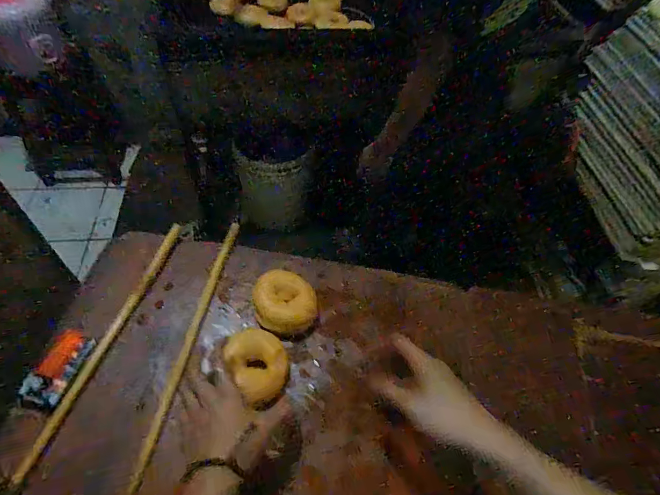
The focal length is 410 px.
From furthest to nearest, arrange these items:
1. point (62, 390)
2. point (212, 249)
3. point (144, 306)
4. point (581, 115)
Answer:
point (212, 249), point (144, 306), point (62, 390), point (581, 115)

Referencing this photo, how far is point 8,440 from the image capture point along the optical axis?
471 millimetres

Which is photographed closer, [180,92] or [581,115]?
[581,115]

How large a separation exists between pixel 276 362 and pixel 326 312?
11.1 cm

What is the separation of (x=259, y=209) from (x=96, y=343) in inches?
12.34

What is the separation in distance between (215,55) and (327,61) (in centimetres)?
18.7

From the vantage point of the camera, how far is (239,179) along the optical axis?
0.70 meters

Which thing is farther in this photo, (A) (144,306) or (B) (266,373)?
(A) (144,306)

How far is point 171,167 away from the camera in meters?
0.69

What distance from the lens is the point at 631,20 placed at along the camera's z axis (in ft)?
1.23

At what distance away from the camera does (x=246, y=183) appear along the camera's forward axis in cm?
70.2

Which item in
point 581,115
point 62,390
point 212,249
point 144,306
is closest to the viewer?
point 581,115

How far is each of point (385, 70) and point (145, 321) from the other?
0.51 metres

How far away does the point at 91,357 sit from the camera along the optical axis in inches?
21.82

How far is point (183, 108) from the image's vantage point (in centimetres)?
66.9

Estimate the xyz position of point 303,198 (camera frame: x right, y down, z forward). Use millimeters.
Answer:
(-45, -83, 693)

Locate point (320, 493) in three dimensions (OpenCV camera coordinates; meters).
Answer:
(-0.011, 0.281, 0.465)

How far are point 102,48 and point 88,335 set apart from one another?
414mm

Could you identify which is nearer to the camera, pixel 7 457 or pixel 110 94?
pixel 7 457

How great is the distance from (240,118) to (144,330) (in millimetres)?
370

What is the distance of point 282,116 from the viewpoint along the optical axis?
2.217 feet

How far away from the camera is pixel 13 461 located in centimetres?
46.6

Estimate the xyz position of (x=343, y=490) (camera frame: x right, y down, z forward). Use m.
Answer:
(0.016, 0.284, 0.476)
